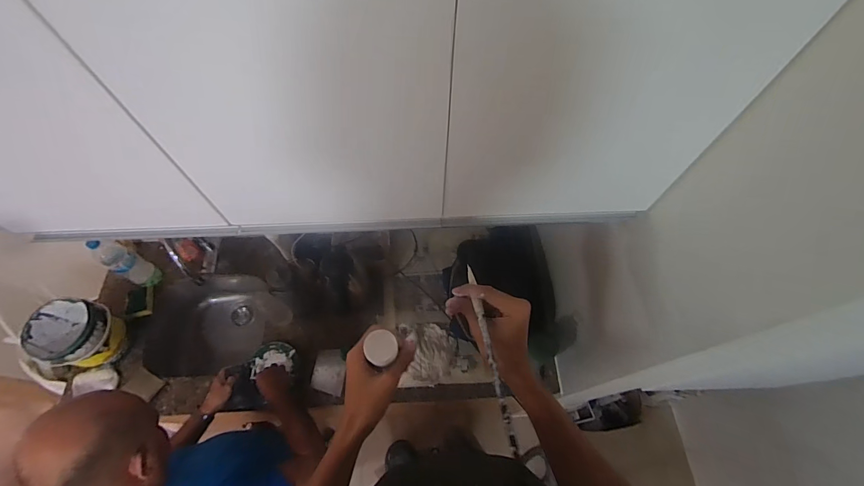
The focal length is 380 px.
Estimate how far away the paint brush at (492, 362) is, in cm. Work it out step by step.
Edges: (468, 265), (517, 459)
Real size across the line of sight ~ 23.0 cm
Size in pixels = sqrt((517 - 468)**2 + (459 - 265)**2) = 200 px
Distance = focal length * real size / size in pixels = 380 * 23.0 / 200 = 43.7 cm
